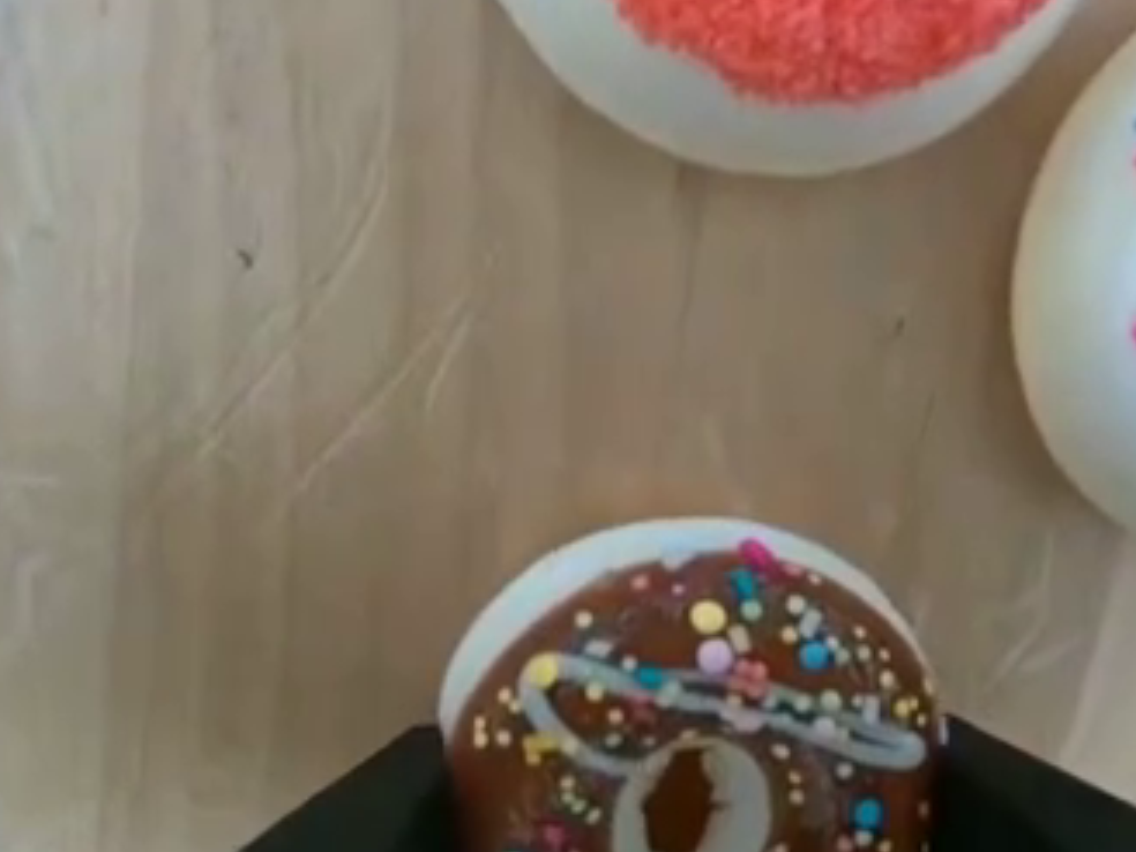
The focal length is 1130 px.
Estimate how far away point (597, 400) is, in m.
0.108
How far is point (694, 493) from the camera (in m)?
0.110
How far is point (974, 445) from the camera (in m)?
0.112
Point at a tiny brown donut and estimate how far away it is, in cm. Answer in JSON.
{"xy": [690, 722], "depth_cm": 9.0}
